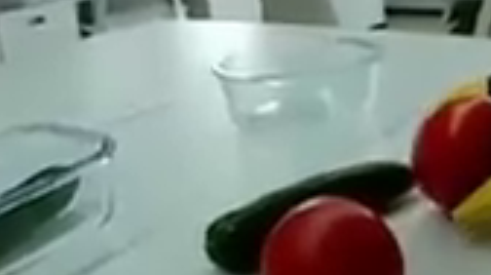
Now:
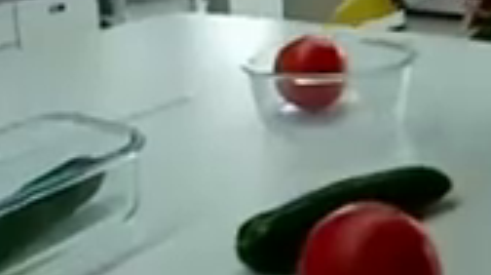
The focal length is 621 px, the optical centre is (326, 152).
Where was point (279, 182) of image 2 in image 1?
[251, 182]
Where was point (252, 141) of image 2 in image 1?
[227, 143]
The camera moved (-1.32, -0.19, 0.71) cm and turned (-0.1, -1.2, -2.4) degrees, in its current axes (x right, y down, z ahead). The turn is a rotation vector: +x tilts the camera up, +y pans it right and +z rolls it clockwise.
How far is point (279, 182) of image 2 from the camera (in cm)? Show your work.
Match in image 1: (251, 182)
Lens distortion: small
Corrected for the turn = (251, 182) rotated by (0.1, 1.2, 2.4) degrees = (263, 178)
Parallax in x = 263 − 279 = -16 px
Pixels from centre = 263 − 326 = -63 px
Depth = (focal length × move right − pixels from centre × move ahead) / parallax = (621 × (-1.32) − (-63) × 0.71) / (-16) = (-819.72 − (-44.73)) / (-16) = -774.99 / (-16) = 48.4 cm
